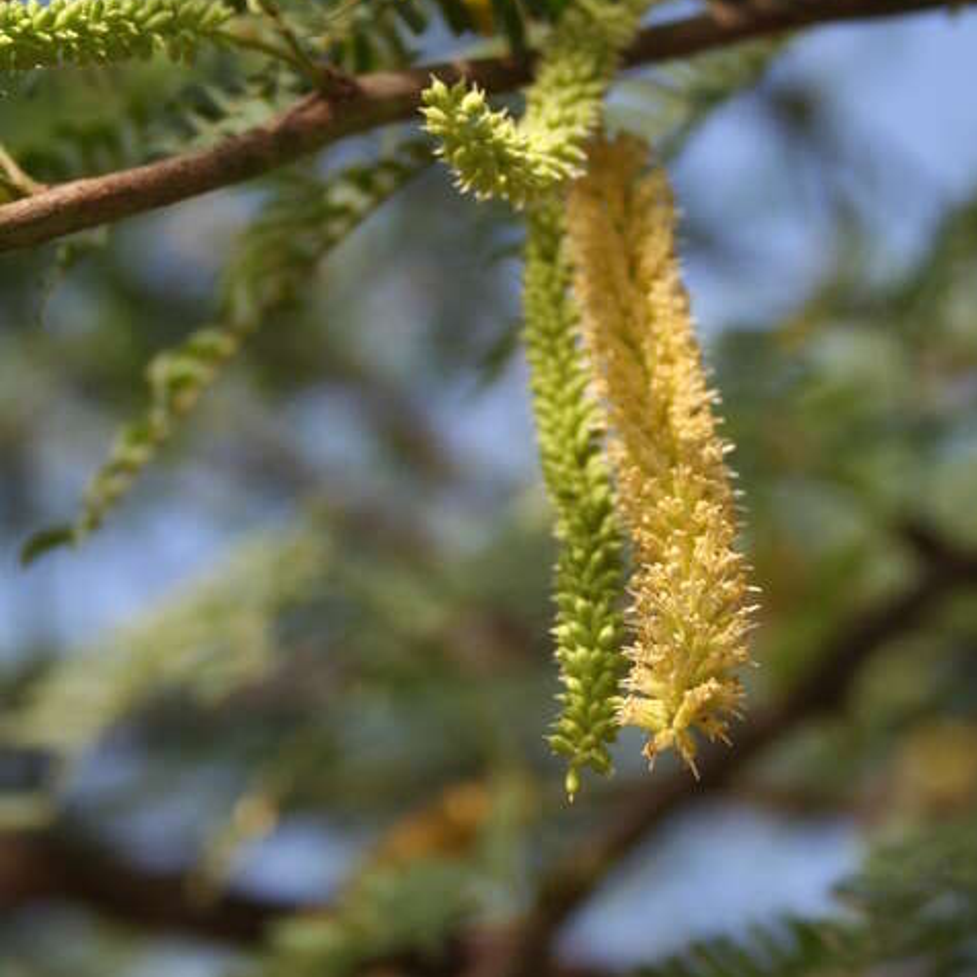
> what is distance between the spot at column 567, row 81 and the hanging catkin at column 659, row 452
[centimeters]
roughly 5.5cm
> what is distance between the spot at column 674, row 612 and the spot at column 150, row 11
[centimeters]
roughly 9.7cm
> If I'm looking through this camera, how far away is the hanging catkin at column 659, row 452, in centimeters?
roughly 31.6cm
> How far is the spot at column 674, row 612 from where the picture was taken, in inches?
roughly 11.9in
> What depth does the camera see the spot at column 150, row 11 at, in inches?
roughly 12.5in
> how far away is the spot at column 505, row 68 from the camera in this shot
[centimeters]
roughly 35.8cm
